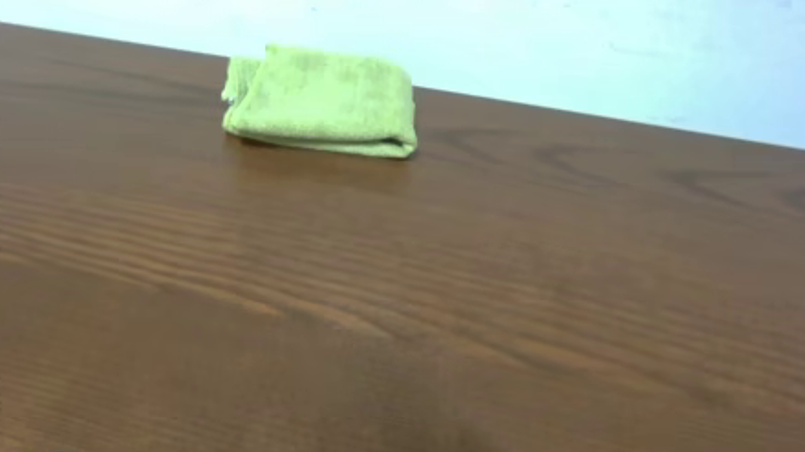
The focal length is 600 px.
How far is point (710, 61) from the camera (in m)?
0.55
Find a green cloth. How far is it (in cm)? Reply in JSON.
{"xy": [319, 101], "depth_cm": 47.6}
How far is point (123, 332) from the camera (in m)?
0.32
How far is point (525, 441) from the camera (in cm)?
28.1
